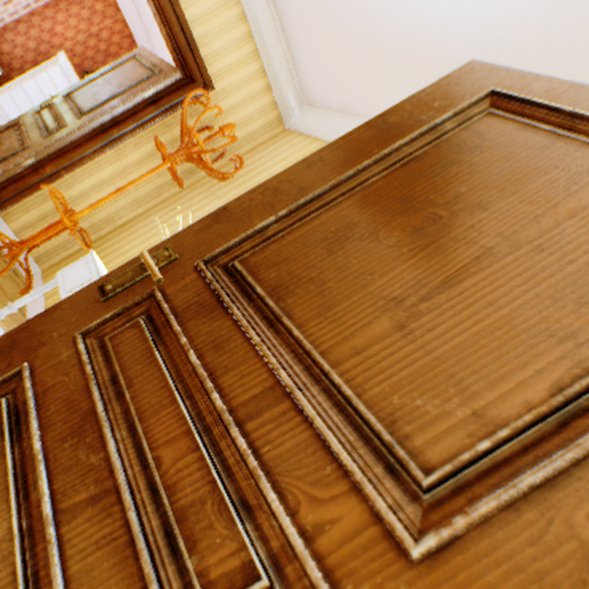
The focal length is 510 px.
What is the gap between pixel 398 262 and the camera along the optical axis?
3.66ft

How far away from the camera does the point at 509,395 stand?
84 centimetres

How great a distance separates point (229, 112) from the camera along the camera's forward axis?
497 centimetres

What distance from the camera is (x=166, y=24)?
14.5ft

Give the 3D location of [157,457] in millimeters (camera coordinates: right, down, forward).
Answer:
(-257, 305, 906)

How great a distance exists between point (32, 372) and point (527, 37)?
2.70 meters

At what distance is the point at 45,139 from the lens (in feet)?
14.9

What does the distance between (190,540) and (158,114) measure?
4.50 meters

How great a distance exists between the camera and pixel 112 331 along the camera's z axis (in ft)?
4.02

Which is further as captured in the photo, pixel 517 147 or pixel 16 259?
pixel 16 259

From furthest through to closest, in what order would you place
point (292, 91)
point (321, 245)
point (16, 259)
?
point (292, 91)
point (16, 259)
point (321, 245)

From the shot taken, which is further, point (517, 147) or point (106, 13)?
point (106, 13)

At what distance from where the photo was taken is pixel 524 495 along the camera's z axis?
734 mm

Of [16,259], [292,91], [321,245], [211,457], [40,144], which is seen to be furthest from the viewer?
[292,91]

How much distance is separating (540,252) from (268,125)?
452cm

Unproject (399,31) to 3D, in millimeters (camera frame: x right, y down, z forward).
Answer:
(625, -1630, 3469)

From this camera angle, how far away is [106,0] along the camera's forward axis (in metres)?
8.92

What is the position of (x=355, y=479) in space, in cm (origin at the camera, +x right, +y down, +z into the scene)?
(9, 29, 79)

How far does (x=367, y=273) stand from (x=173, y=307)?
464 mm

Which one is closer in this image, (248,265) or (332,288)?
(332,288)

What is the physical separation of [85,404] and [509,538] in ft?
2.71

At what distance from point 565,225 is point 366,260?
1.20 feet

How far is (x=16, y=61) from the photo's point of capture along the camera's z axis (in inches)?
338
